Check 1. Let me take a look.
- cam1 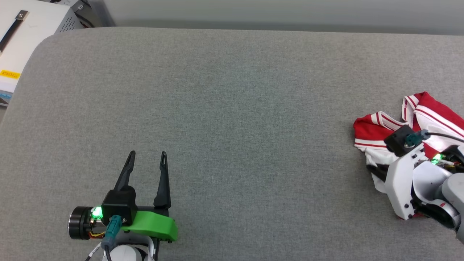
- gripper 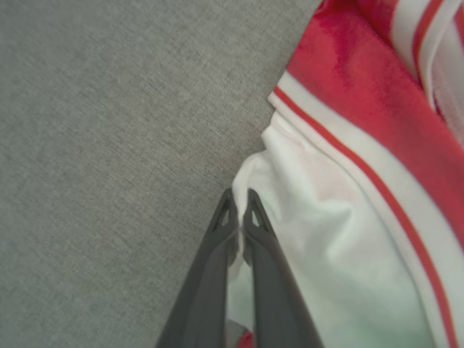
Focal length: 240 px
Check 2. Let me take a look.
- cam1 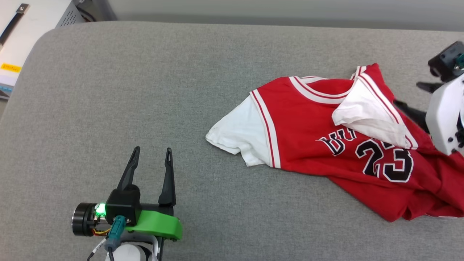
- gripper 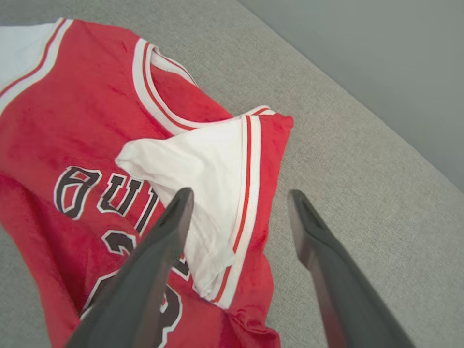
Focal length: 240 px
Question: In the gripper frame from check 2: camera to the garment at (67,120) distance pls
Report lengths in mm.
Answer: 195 mm

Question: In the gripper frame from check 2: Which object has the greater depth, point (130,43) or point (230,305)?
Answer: point (130,43)

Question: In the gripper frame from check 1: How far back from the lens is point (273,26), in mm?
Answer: 116 mm

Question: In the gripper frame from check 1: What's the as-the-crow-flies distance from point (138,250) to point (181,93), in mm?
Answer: 80 mm

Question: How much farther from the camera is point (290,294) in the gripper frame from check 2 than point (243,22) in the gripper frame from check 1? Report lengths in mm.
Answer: 100 mm

